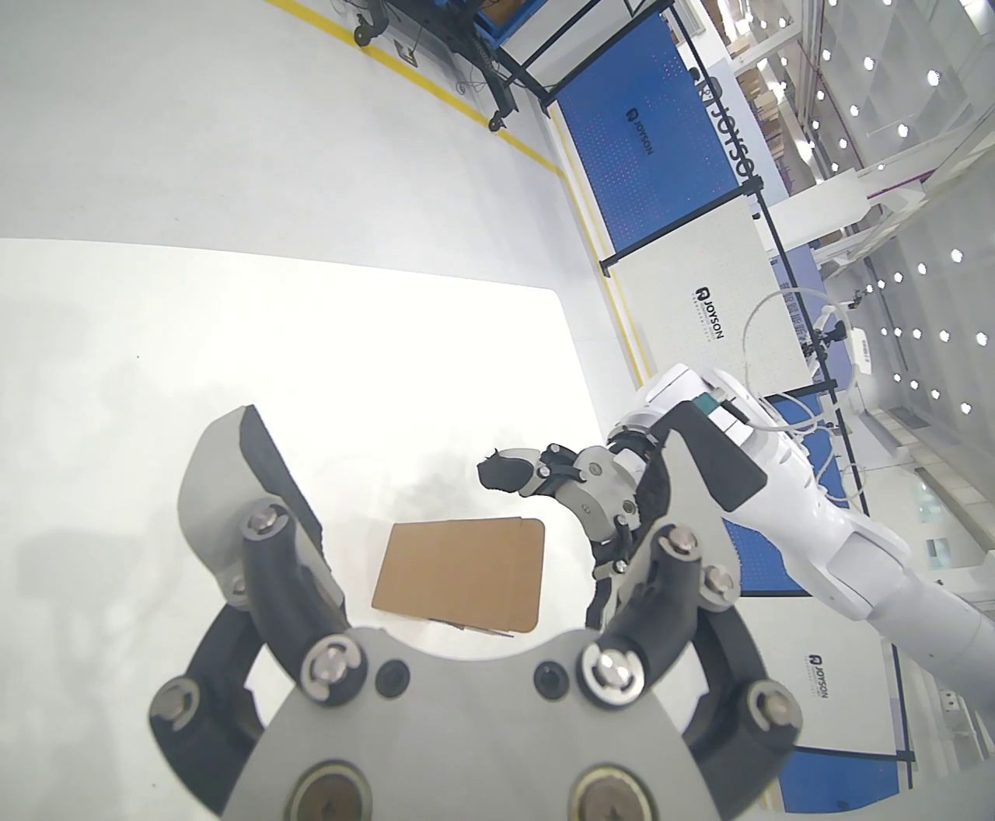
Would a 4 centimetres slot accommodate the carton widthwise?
no
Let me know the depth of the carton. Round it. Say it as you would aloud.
twenty-eight centimetres
